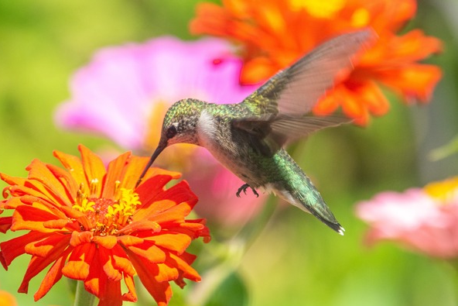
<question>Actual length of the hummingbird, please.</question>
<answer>about 9.4 centimetres</answer>
